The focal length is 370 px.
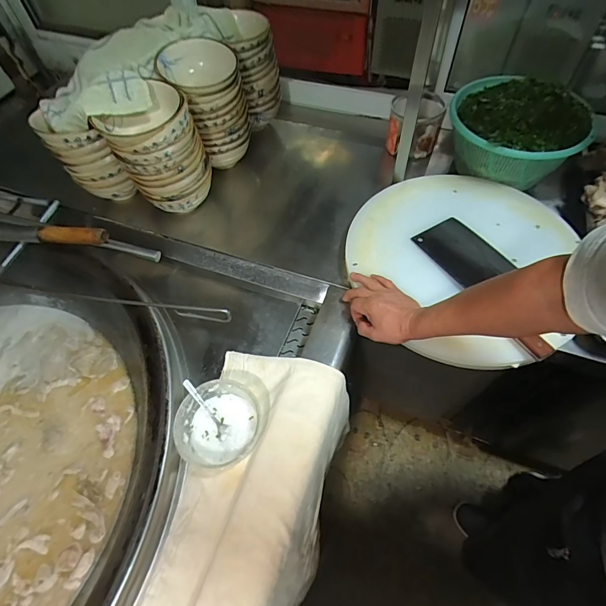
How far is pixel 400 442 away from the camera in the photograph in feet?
4.309

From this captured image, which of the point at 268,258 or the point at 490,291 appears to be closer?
the point at 490,291

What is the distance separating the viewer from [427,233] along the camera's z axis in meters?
0.759

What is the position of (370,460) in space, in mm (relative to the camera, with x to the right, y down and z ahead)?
(237, 553, 1285)

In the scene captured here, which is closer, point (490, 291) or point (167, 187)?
point (490, 291)

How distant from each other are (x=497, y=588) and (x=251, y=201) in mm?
990

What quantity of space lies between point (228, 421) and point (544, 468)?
1.107 m

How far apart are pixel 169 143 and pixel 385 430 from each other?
1.142 m

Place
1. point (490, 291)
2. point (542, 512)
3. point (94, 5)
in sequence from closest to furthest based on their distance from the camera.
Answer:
point (490, 291)
point (542, 512)
point (94, 5)

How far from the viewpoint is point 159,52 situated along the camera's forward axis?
0.759m

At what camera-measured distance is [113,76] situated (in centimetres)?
69.6

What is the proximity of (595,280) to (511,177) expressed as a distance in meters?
0.566

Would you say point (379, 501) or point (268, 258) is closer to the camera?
point (268, 258)

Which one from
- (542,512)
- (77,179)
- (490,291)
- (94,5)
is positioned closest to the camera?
(490,291)

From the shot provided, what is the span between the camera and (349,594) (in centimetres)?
109.5

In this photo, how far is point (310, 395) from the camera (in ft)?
2.064

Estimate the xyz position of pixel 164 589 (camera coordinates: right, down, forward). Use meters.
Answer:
(-0.200, 0.413, 0.527)

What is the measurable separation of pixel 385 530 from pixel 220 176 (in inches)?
46.96

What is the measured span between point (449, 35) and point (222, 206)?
616 mm

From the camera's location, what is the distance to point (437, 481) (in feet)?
4.097

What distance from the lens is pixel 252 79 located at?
2.896 ft

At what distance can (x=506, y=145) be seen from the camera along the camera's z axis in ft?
2.368

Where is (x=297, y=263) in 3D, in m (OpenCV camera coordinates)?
(-0.011, -0.084, 0.778)
